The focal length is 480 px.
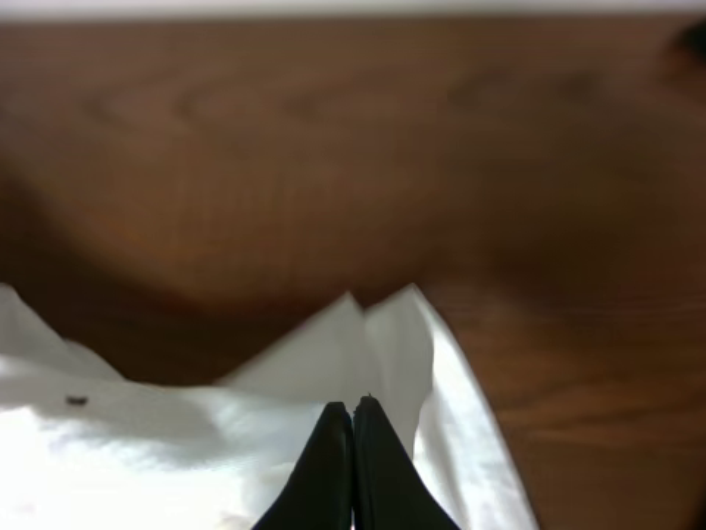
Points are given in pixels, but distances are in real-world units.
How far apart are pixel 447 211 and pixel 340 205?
0.083 metres

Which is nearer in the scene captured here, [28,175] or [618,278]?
[618,278]

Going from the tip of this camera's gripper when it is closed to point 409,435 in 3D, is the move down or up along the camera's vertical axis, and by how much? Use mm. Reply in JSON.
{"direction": "down", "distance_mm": 74}

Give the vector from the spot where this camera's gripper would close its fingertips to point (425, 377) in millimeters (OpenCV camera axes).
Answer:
(50, 41, 226)

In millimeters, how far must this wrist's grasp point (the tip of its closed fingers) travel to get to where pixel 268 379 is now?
248

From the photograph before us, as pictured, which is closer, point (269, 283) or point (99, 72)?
point (269, 283)

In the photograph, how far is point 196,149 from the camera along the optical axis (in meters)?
0.408

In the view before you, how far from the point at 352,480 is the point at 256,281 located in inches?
11.61

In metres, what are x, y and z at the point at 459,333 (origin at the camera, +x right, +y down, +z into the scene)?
(0.074, 0.047, 0.332)

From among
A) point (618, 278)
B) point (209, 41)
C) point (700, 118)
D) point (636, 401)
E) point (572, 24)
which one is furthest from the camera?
point (209, 41)

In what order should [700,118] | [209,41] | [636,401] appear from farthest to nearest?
[209,41], [700,118], [636,401]

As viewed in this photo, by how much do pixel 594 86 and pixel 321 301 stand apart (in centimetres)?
28.0

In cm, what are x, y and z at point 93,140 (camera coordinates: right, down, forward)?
(-23.4, -11.2, 42.5)

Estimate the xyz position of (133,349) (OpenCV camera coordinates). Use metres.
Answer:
(-0.165, 0.063, 0.355)

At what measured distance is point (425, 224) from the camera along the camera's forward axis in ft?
1.186

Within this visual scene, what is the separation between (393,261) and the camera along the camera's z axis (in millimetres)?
355

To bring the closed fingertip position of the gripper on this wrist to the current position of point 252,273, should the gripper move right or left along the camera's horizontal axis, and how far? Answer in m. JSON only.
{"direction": "left", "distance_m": 0.076}

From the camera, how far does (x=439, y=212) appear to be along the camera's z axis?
36.4 cm

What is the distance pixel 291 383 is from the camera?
0.328 meters

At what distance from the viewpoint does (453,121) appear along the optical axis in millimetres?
388

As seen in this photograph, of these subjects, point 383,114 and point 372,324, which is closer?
point 372,324

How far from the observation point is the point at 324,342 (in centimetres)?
33.8

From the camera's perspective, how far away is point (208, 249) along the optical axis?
1.231 feet

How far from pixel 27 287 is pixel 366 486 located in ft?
1.365

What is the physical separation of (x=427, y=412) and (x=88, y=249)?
296 mm

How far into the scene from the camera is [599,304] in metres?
0.328

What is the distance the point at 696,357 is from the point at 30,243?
50.9cm
